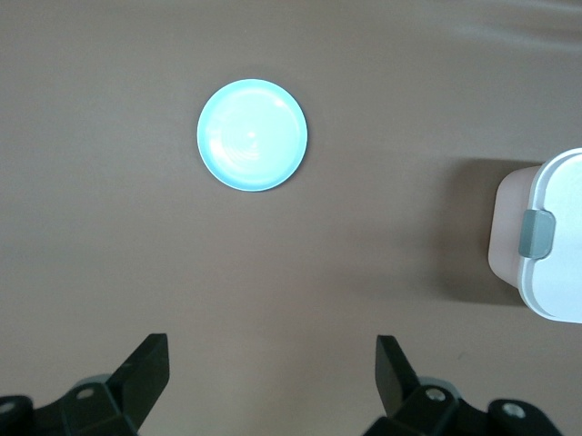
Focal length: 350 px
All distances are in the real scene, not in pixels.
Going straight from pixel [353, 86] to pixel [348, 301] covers 377 mm.
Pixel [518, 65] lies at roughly 593 mm from the camera.
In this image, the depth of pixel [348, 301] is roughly 641 mm.
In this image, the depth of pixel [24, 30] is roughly 594 mm.
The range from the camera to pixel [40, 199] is 625 mm.
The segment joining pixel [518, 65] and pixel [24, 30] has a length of 841 mm.
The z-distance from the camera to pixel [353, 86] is 599 mm.
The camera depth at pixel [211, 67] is 598 mm.
